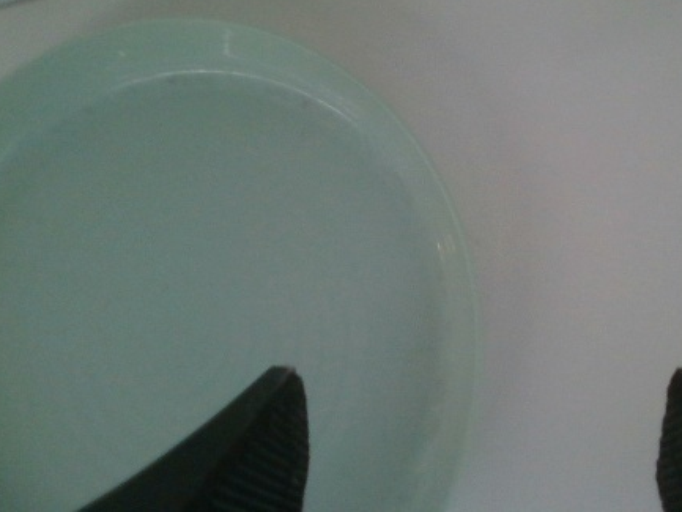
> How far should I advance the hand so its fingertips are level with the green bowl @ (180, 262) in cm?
Along the tool axis, the green bowl @ (180, 262) sits beyond the tool tip by 10.1 cm.
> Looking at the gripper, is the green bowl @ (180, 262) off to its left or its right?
With respect to the fingers, the green bowl @ (180, 262) is located on the left.
